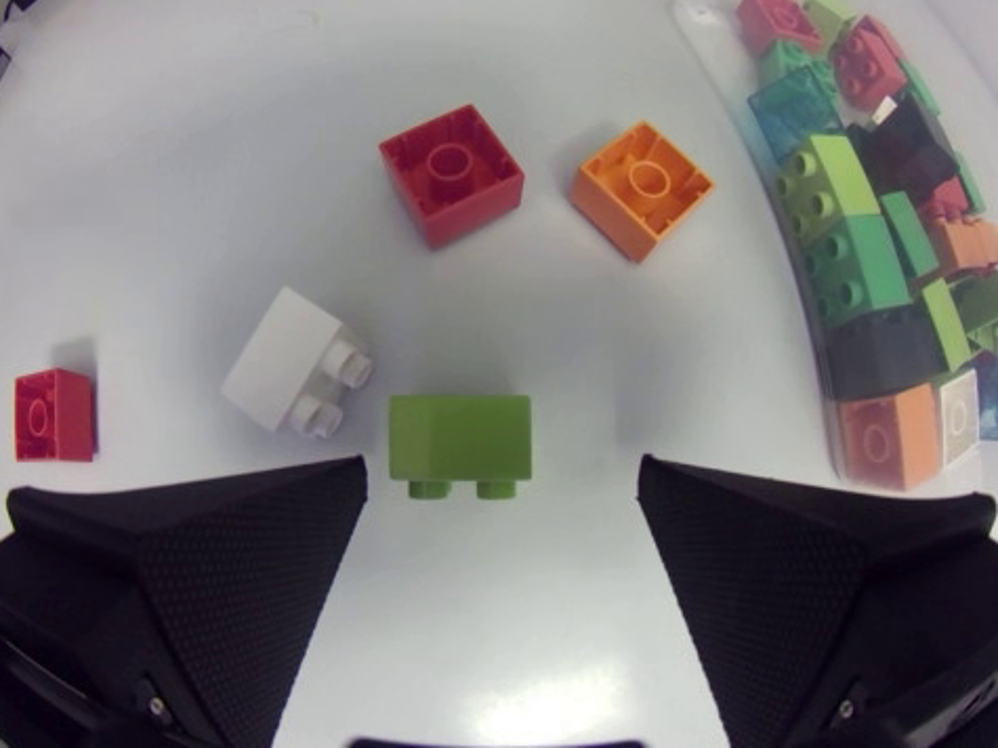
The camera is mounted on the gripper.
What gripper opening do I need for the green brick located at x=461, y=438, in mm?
I'd estimate 18 millimeters.

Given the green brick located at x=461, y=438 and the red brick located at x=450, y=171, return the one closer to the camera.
It's the green brick.

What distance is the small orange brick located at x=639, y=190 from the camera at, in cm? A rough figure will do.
Approximately 13 centimeters.

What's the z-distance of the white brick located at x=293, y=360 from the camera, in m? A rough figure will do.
It's about 0.11 meters away.

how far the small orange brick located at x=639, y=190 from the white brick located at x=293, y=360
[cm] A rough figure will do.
About 11 centimeters apart.

